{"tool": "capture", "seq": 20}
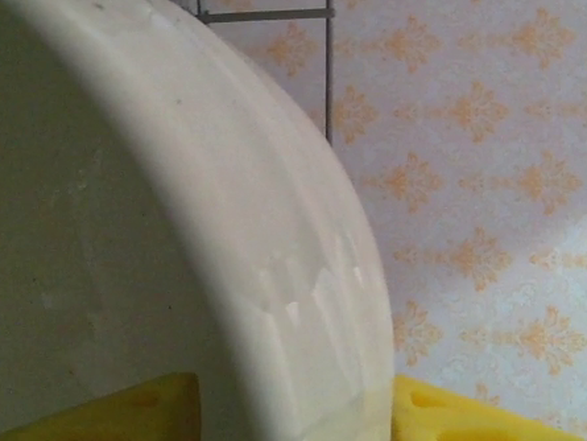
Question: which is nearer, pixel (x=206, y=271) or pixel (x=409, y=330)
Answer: pixel (x=206, y=271)

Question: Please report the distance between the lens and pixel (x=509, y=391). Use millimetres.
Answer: about 470 millimeters

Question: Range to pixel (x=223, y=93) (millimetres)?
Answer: about 72 millimeters

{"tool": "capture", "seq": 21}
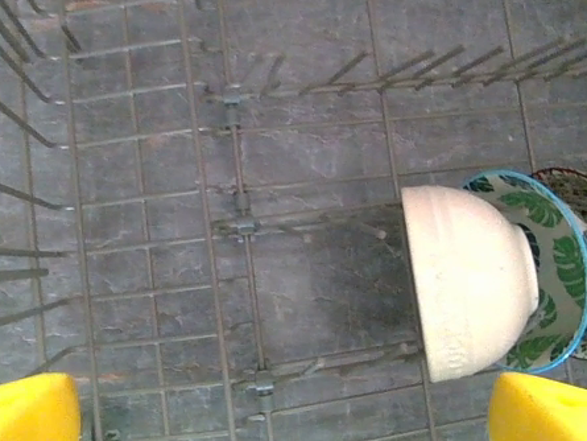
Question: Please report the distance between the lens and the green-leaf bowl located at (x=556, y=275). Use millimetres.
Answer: about 335 millimeters

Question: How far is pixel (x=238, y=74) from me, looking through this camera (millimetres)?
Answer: about 383 millimeters

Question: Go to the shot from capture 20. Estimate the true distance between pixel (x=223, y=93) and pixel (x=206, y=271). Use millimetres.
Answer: about 28 millimeters

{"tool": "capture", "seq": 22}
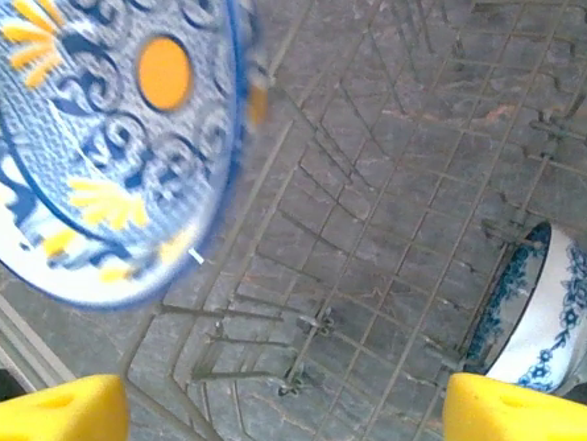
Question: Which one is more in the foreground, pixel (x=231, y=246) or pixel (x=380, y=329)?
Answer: pixel (x=380, y=329)

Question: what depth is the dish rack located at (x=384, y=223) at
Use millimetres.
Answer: about 451 millimeters

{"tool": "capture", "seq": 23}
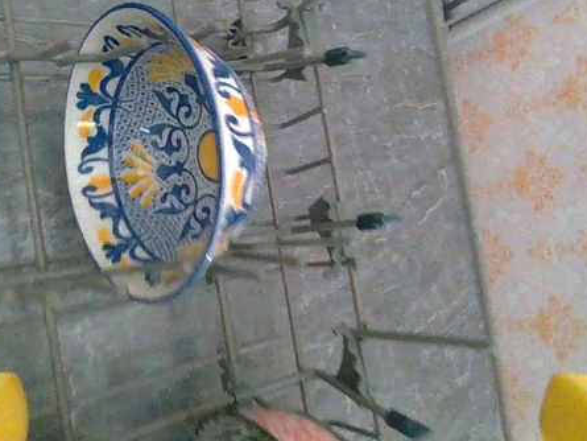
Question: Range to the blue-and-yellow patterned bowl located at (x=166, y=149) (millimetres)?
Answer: about 261 millimeters

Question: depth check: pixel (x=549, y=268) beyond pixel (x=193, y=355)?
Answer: yes

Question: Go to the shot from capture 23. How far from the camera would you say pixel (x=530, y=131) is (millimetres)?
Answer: about 507 millimeters

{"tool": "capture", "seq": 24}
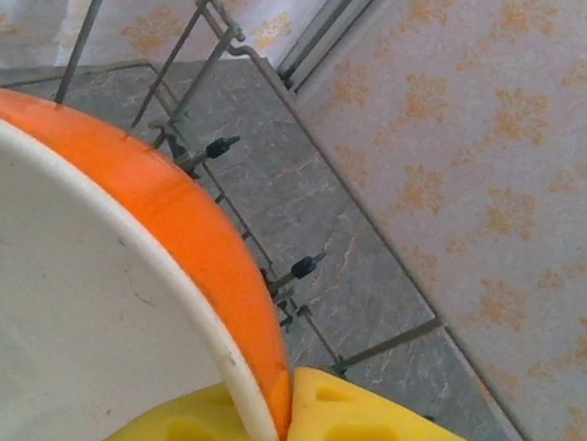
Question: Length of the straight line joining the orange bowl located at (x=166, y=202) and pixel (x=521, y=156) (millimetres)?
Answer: about 465 millimeters

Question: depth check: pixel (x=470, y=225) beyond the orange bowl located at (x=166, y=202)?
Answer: yes

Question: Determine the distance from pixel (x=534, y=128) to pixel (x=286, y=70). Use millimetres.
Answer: about 278 millimeters

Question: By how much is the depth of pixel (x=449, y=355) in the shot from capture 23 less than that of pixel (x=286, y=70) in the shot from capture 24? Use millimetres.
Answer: 149 millimeters

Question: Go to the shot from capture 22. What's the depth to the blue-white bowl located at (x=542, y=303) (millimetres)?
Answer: about 274 millimeters

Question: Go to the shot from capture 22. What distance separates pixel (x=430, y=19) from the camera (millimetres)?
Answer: about 487 millimeters

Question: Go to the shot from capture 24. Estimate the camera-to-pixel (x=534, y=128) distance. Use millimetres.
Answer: about 461 millimeters

